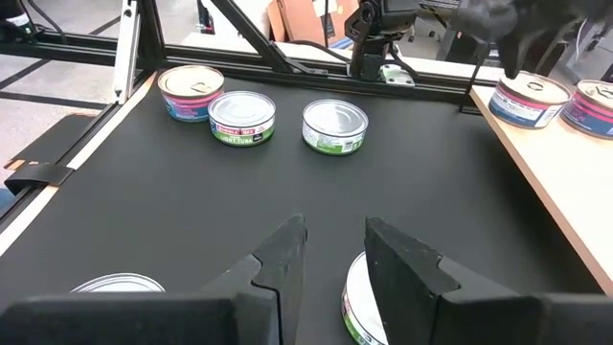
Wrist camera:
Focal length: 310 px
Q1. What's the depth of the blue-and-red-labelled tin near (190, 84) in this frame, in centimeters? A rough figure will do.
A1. 41

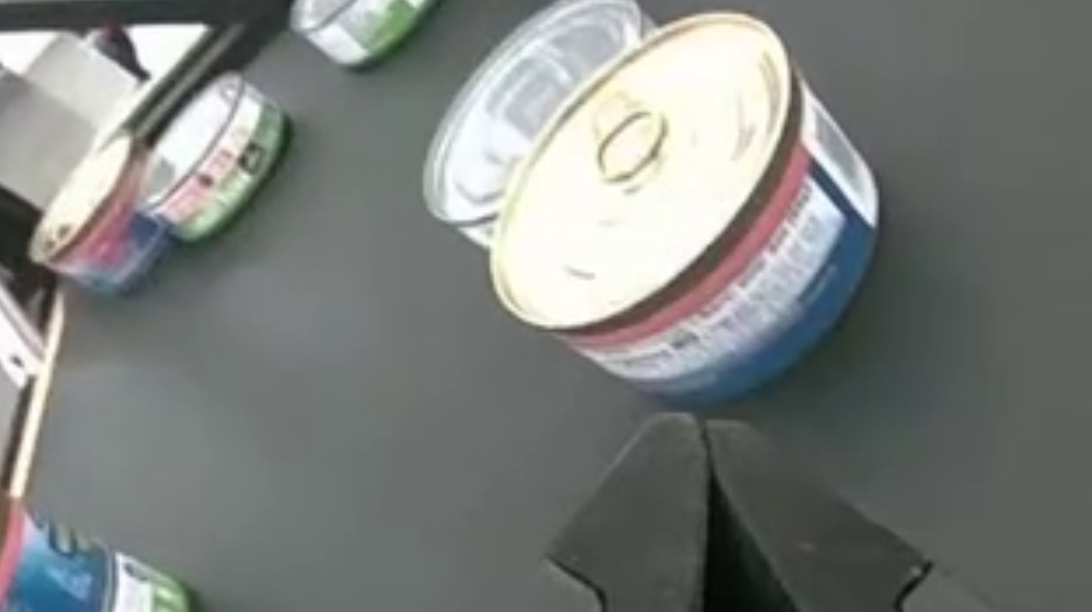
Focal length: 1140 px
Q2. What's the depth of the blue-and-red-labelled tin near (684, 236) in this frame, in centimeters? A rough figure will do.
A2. 23

